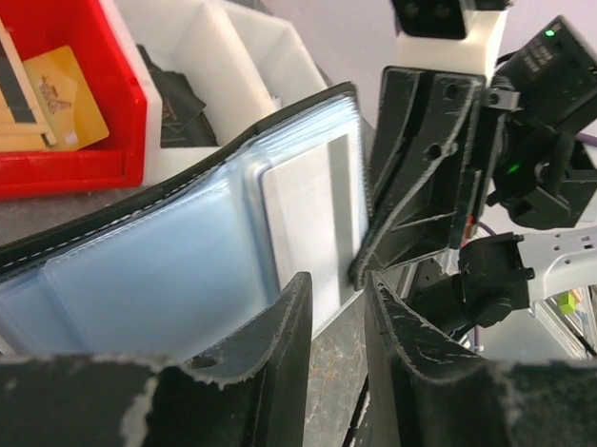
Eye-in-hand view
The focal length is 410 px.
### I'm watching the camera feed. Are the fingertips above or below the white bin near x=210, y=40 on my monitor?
In the camera image, the fingertips are below the white bin near x=210, y=40.

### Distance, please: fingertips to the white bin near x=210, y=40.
35.7 cm from the fingertips.

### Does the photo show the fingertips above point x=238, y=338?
Yes.

